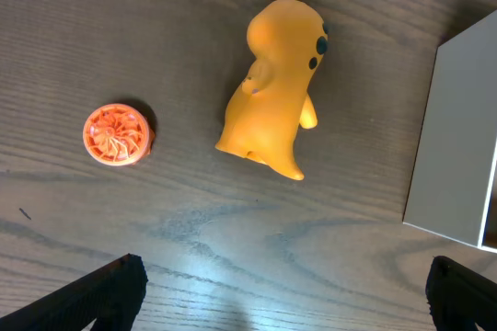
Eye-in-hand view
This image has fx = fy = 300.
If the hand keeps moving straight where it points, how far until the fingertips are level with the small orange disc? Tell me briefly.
Around 6.3 inches to go.

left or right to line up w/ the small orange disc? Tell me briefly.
Left for the small orange disc.

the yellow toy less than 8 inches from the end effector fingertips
Yes

